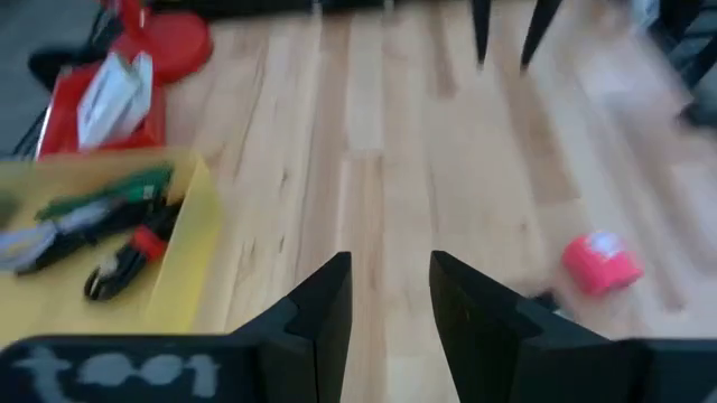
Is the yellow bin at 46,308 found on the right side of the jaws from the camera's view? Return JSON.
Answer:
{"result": false}
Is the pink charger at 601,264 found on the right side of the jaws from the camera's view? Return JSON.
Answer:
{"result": true}
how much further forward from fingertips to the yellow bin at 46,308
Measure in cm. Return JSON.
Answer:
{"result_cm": 17.2}
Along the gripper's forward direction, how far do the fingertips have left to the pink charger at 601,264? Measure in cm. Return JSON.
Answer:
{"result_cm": 13.4}
